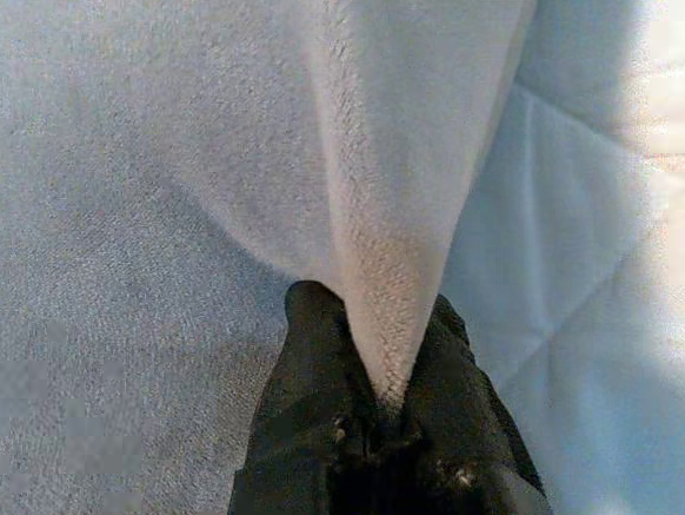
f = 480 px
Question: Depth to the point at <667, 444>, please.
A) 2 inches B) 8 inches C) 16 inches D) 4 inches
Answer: D) 4 inches

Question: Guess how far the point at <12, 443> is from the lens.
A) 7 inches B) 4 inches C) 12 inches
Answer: B) 4 inches

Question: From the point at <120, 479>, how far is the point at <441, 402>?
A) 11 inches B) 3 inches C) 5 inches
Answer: B) 3 inches

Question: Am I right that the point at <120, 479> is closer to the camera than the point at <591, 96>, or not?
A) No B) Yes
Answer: B) Yes

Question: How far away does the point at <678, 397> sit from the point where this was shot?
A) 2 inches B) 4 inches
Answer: B) 4 inches

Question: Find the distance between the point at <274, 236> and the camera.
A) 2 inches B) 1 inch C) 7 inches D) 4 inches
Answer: D) 4 inches

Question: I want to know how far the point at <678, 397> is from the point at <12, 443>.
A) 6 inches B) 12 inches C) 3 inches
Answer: A) 6 inches

